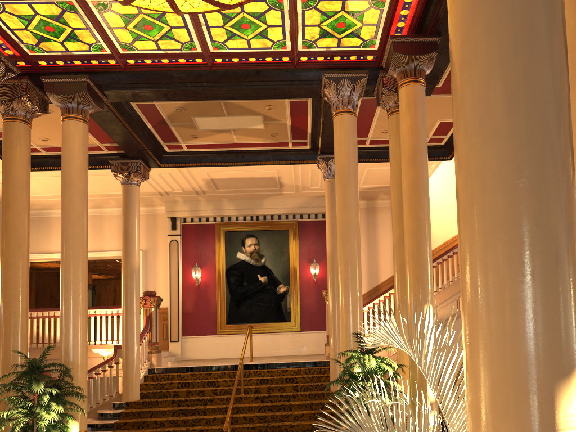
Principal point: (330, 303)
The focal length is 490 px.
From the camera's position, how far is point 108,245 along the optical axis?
15.2 m

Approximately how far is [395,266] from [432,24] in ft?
10.4

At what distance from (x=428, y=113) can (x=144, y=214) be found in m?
9.74

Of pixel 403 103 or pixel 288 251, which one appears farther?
pixel 288 251

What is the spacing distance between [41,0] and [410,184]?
16.0 ft

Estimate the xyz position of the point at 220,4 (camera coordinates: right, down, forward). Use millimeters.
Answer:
(-1221, -3296, 5402)

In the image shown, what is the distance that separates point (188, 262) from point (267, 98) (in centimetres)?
821

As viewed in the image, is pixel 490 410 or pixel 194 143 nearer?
pixel 490 410

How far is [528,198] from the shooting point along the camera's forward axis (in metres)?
1.38

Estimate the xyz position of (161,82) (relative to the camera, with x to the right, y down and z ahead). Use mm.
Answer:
(-2518, -3299, 7310)

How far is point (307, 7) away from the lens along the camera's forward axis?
607 cm

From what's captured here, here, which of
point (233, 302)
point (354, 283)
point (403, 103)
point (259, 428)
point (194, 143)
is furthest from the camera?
point (233, 302)

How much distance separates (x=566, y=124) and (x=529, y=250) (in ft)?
1.31

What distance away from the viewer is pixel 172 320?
14761 millimetres

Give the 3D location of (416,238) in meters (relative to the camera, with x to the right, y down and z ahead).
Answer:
(1.14, -0.83, 6.24)

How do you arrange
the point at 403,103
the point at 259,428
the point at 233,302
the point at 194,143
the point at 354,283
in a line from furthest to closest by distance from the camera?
the point at 233,302 → the point at 194,143 → the point at 259,428 → the point at 354,283 → the point at 403,103

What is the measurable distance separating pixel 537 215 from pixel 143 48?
7.09m

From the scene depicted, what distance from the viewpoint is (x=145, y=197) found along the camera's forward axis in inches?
561

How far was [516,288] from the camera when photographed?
1373 mm

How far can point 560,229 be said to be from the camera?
1.38 m

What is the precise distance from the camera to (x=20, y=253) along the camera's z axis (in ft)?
22.6

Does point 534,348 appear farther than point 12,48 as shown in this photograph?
No

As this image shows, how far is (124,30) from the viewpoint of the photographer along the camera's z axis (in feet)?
20.9
